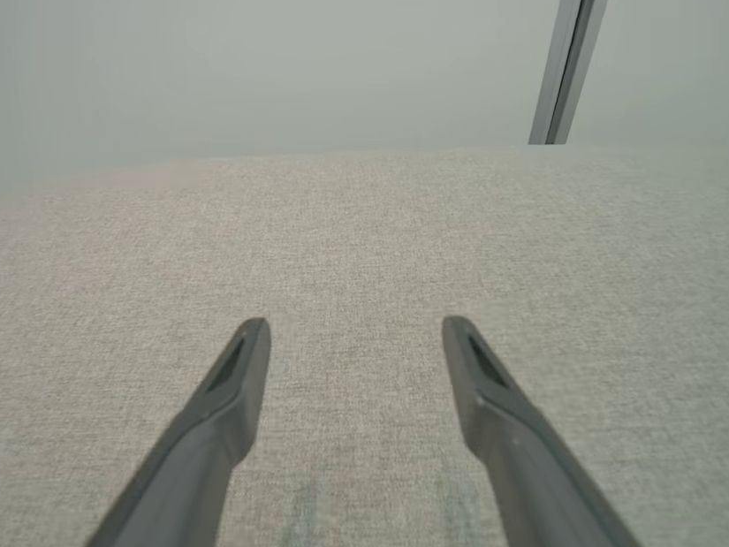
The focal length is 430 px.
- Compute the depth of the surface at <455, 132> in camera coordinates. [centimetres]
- 66.8cm, roughly.
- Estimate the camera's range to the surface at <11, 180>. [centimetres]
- That's 67.2cm.
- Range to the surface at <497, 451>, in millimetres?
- 73mm from the camera.
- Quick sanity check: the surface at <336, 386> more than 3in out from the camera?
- Yes
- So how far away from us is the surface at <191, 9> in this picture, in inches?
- The surface at <191, 9> sits about 21.7in away.
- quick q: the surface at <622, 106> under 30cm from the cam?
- No
